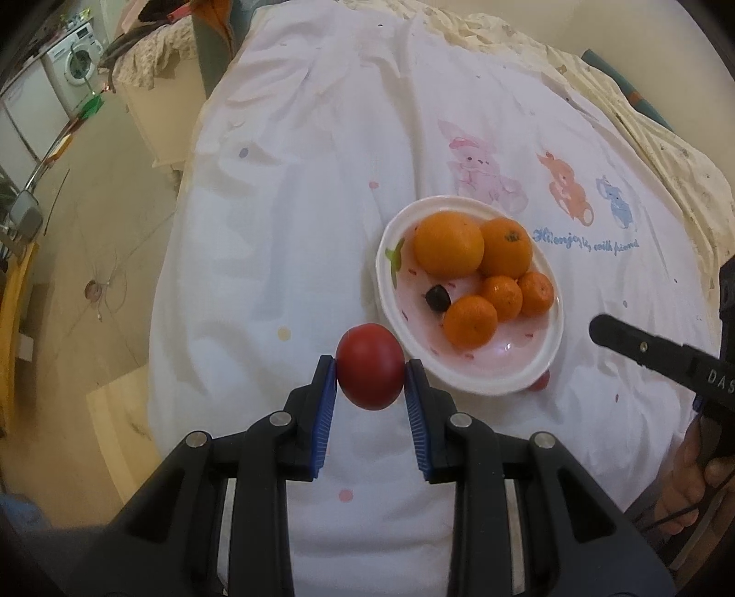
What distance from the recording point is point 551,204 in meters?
0.32

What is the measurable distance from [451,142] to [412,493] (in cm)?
39.4

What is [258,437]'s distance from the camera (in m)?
0.07

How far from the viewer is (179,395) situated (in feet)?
0.57

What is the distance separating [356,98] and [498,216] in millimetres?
243

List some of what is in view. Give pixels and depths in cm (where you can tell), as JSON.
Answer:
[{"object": "white plate", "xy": [528, 374], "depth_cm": 21.0}, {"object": "floor", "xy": [92, 221]}, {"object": "red tomato", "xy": [370, 365], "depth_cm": 11.3}, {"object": "small dark fruit", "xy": [438, 298], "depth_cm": 23.3}]

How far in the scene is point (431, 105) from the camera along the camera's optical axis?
1.134 feet

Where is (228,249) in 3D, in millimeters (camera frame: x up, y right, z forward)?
(36, -111, 202)

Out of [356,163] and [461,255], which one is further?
[356,163]

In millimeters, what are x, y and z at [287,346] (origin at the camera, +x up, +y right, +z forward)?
(-36, -57, 192)

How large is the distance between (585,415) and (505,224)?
0.22m

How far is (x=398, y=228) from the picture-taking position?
0.815 feet

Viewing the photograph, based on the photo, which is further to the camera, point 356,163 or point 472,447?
point 356,163

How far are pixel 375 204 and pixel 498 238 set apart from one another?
0.393ft

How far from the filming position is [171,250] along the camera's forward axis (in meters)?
0.22

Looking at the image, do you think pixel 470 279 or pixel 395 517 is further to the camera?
pixel 470 279

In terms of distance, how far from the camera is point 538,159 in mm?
351

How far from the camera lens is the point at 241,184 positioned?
22.3 cm
